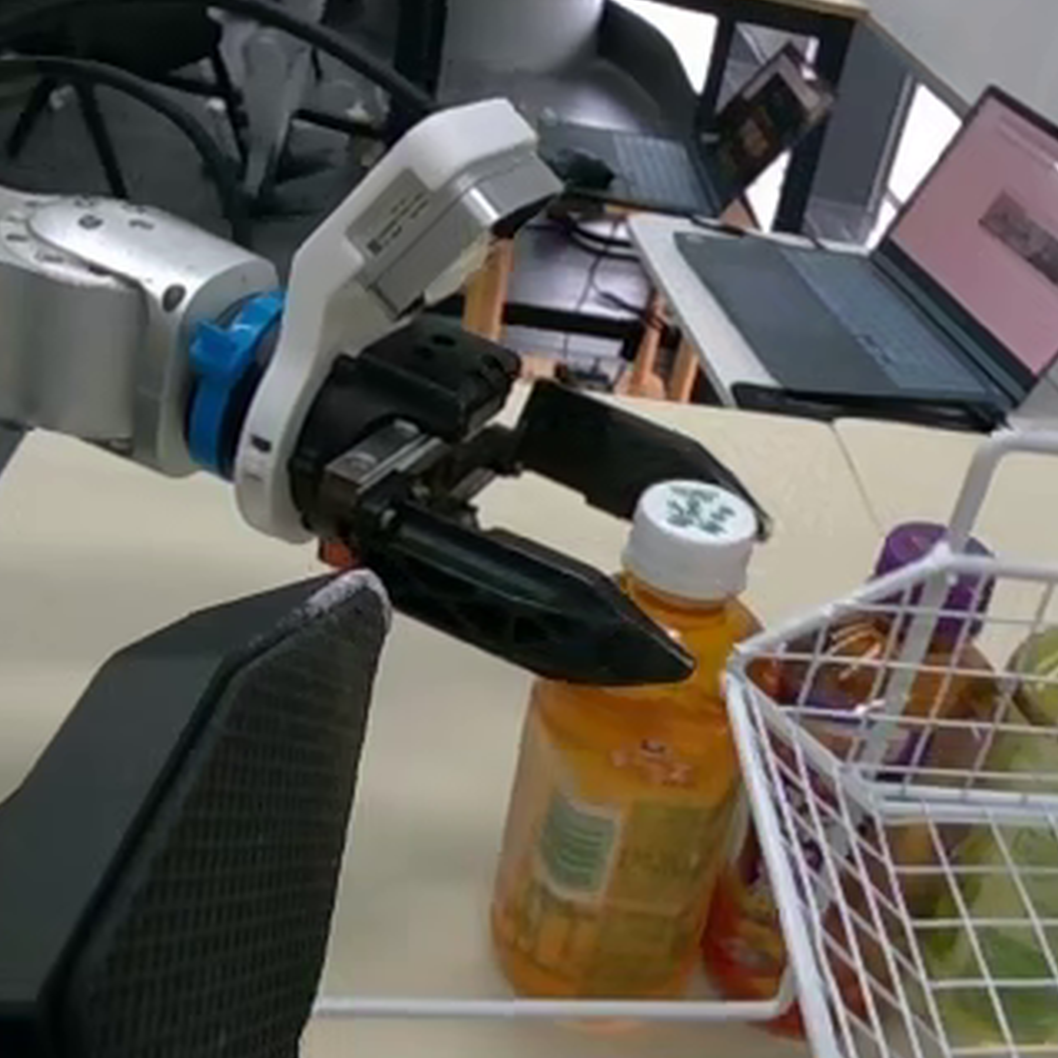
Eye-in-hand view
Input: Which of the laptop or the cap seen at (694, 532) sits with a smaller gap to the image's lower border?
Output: The cap.
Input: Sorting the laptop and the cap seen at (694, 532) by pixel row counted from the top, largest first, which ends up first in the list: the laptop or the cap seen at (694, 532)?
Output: The cap.
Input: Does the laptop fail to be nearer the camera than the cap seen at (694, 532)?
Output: Yes.
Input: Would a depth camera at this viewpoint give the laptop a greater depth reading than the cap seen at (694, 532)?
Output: Yes.
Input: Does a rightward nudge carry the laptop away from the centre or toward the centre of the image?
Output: Away from the centre.
